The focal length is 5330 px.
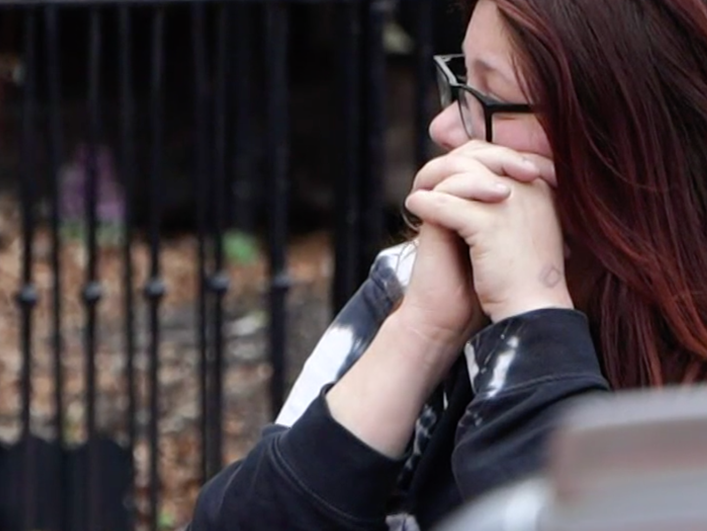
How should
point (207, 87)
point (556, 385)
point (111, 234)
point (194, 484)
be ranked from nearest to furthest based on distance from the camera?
1. point (556, 385)
2. point (207, 87)
3. point (194, 484)
4. point (111, 234)

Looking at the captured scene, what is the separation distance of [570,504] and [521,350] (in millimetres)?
2560

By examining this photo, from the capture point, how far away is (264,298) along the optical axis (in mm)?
17310

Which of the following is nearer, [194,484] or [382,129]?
[382,129]

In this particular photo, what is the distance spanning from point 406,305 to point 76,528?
5158mm

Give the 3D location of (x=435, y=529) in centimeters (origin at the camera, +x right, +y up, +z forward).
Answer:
(8, -27, 550)

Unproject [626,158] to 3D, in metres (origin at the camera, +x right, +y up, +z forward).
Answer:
(0.27, 0.11, 5.29)

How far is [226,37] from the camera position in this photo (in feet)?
31.4

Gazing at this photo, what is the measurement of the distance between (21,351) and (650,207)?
4065 mm

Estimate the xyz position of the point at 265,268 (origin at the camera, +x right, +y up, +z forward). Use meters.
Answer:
(-0.29, -0.01, 17.51)

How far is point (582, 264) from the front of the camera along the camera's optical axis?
5.42 metres

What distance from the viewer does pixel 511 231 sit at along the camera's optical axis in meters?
5.23

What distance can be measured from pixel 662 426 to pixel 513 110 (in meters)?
2.81

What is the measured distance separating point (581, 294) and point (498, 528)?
2.82 m

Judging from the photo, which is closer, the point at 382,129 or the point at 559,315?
the point at 559,315

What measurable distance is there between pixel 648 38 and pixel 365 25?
4.57 meters

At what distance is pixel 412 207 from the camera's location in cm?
532

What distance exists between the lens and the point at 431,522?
5528 millimetres

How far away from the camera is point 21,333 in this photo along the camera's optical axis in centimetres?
954

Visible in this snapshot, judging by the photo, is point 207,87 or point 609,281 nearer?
point 609,281

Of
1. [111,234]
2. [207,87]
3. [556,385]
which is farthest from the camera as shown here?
[111,234]

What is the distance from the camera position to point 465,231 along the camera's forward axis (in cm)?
525

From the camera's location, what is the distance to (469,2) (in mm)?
5640
